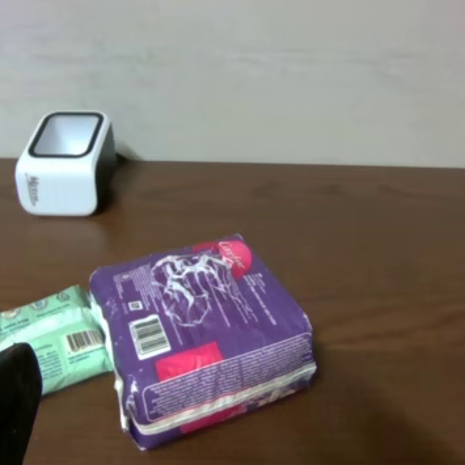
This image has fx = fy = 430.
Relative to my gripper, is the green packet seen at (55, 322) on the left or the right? That's left.
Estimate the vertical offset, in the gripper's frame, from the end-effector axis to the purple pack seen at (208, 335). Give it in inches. You'd move 3.3 inches down.
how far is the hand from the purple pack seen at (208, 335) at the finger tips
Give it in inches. approx 5.8 inches
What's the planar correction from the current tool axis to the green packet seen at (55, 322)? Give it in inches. It's 5.1 inches left and 4.2 inches down.
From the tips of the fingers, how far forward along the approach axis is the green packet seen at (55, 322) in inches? Close to 6.3 inches.
